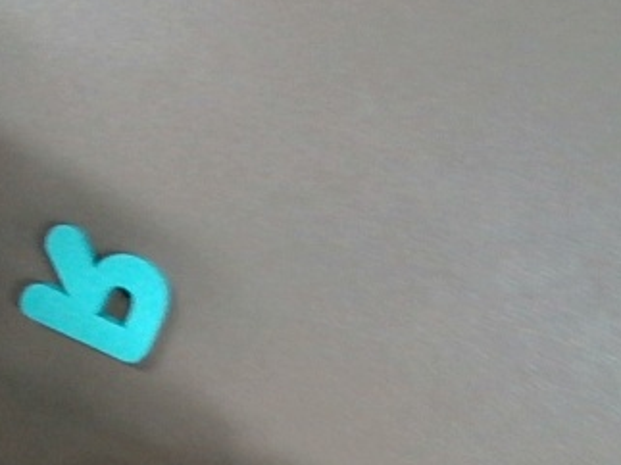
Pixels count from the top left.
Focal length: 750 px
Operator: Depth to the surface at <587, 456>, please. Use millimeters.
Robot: 196
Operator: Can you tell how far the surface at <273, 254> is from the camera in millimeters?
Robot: 194
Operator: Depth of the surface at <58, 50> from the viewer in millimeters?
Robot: 193
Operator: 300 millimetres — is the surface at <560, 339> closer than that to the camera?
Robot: yes
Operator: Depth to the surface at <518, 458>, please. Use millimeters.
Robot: 195
